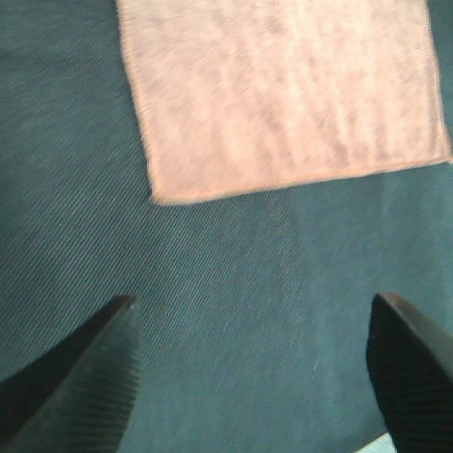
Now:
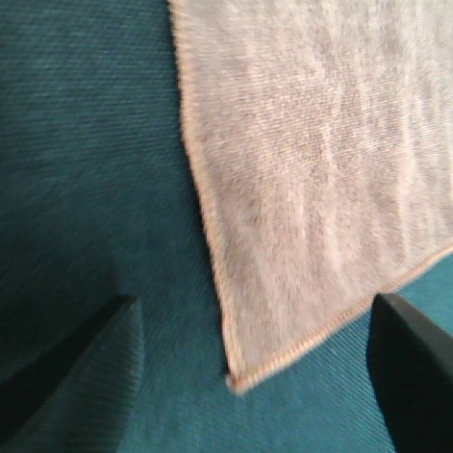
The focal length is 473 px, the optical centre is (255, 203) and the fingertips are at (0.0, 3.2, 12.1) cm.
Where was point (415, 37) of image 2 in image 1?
[297, 26]
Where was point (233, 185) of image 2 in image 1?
[155, 86]
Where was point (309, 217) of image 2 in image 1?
[212, 119]
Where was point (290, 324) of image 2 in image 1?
[198, 179]
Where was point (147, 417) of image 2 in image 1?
[100, 204]
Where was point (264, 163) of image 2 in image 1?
[176, 79]
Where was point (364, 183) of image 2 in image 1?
[256, 109]
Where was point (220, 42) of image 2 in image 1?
[145, 8]
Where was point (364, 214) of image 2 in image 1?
[257, 129]
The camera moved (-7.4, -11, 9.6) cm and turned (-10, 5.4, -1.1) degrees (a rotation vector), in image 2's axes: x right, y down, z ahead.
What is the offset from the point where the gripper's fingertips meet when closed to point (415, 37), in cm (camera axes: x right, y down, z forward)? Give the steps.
Same point in image 1: (297, 26)
Lens distortion: small
Without the rotation = (297, 26) rotated by (10, -5.4, 1.1) degrees = (258, -74)
Disparity in x = 258 − 415 = -157 px
Pixels from centre = 258 − 255 = 3 px
Depth = (focal length × move right − pixels from centre × move ahead) ÷ disparity = (473 × (-7.4) − 3 × 9.6) ÷ (-157) = (-3500.2 − 28.8) ÷ (-157) = -3529 ÷ (-157) = 22.5 cm
Right of the camera = (x − centre x) × depth ÷ focal length = (415 − 255) × 22.5 ÷ 473 = 7.6 cm
Down from the camera = (y − centre y) × depth ÷ focal length = (37 − 203) × 22.5 ÷ 473 = -7.9 cm
Offset = (right, down, depth) − fingertips = (7.6, -7.9, 22.5) − (0.0, 3.2, 12.1) = (7.6, -11.1, 10.4) cm
Between the fingers? no
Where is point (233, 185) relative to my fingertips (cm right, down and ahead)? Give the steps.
Same point in image 1: (155, 86)
Lens distortion: small
Without the rotation = (155, 86) rotated by (10, -5.4, 1.1) degrees = (103, -14)
Disparity in y = -14 − 185 = -199 px
Pixels from centre = -14 − 203 = -217 px
Depth = (focal length × move down − pixels from centre × move ahead) ÷ disparity = (473 × (-11) − (-217) × 9.6) ÷ (-199) = (-5203 − (-2083.2)) ÷ (-199) = -3119.8 ÷ (-199) = 15.7 cm
Right of the camera = (x − centre x) × depth ÷ focal length = (233 − 255) × 15.7 ÷ 473 = -0.7 cm
Down from the camera = (y − centre y) × depth ÷ focal length = (185 − 203) × 15.7 ÷ 473 = -0.6 cm
Offset = (right, down, depth) − fingertips = (-0.7, -0.6, 15.7) − (0.0, 3.2, 12.1) = (-0.7, -3.8, 3.6) cm
Between the fingers? no
